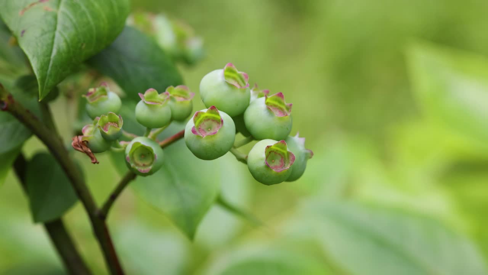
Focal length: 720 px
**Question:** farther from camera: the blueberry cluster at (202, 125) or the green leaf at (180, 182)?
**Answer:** the green leaf

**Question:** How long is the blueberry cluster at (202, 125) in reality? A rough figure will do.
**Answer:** approx. 2 inches

